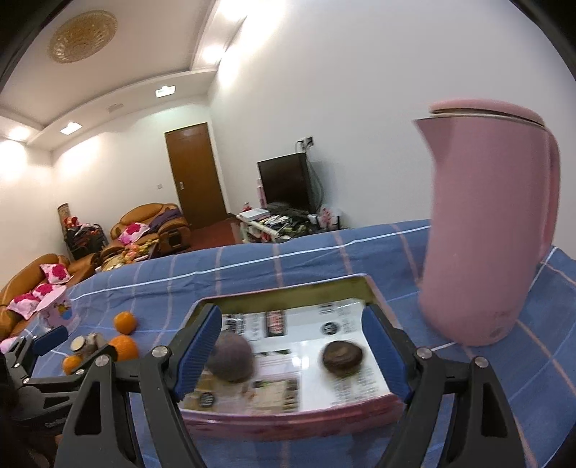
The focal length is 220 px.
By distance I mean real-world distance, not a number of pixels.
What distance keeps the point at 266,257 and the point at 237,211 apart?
153.96 inches

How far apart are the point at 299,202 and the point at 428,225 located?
143.7 cm

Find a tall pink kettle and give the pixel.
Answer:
[486, 230]

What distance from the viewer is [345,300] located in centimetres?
25.4

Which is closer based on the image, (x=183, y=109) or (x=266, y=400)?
(x=266, y=400)

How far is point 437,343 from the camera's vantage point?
171mm

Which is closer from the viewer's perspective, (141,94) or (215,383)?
(215,383)

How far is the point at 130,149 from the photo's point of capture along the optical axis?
3115mm

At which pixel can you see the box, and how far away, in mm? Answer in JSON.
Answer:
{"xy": [288, 421], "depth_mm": 104}

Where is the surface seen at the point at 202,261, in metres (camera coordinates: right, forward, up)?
(-0.137, 0.328, -0.021)

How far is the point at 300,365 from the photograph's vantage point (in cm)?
19.1

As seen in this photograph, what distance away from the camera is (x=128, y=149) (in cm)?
309.5

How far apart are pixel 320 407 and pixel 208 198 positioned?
4.58m

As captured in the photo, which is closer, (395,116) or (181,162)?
(395,116)

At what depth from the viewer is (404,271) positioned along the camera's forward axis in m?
0.27

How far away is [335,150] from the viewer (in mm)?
1343

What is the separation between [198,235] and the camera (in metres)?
3.76

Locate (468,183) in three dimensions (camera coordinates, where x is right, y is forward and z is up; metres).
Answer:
(0.135, 0.121, 0.049)

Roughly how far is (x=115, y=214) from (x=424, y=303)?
15.360ft
